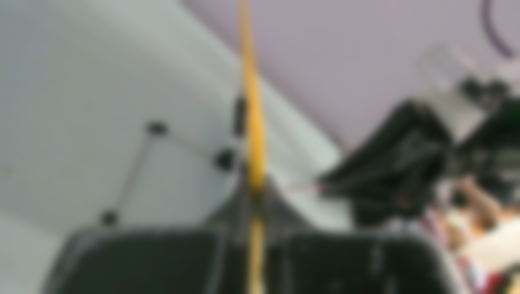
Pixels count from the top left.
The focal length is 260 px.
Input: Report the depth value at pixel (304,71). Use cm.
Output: Approx. 73.7 cm
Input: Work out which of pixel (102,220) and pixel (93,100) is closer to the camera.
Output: Pixel (102,220)
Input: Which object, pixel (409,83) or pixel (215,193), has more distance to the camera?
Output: Pixel (409,83)
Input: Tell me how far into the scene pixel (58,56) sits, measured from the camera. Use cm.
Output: Approx. 30.1 cm
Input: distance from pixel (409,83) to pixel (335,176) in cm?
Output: Approx. 58.0 cm
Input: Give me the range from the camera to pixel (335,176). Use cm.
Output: Approx. 28.3 cm
